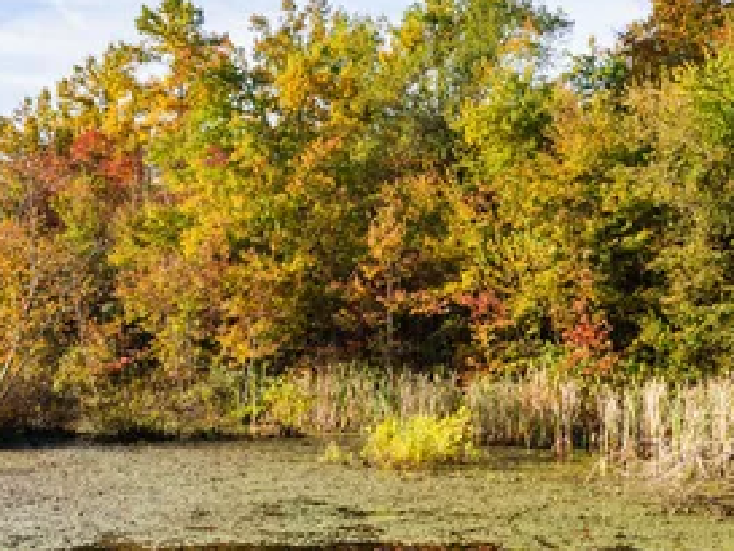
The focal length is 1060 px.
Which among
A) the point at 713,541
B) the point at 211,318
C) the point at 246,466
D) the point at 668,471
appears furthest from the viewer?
the point at 211,318

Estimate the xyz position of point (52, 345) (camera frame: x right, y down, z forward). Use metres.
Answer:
(-4.79, 1.06, 16.88)

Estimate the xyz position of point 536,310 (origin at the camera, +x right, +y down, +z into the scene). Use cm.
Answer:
(278, 57, 1711)

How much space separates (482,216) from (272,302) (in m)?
3.83

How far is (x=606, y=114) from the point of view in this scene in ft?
57.1

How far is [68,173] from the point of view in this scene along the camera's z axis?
2609 cm

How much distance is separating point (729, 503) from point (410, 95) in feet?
57.3

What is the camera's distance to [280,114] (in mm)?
20610

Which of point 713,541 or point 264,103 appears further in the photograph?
point 264,103

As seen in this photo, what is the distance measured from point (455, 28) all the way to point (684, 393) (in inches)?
662

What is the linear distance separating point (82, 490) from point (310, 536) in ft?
10.3

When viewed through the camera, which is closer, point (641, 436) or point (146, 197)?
point (641, 436)

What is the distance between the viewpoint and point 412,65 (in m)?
25.3

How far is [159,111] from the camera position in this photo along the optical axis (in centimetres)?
2653

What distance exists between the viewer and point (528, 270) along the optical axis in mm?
17152

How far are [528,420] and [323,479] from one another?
426cm

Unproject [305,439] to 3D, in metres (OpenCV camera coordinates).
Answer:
(-0.83, 2.26, 14.83)

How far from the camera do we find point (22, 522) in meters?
8.41

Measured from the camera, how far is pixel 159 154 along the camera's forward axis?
2217 cm

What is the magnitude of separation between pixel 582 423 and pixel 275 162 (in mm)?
7804

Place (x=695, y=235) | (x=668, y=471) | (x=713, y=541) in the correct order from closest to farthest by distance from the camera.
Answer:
(x=713, y=541) < (x=668, y=471) < (x=695, y=235)

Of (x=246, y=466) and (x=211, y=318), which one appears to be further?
(x=211, y=318)

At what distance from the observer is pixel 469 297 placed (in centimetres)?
1769
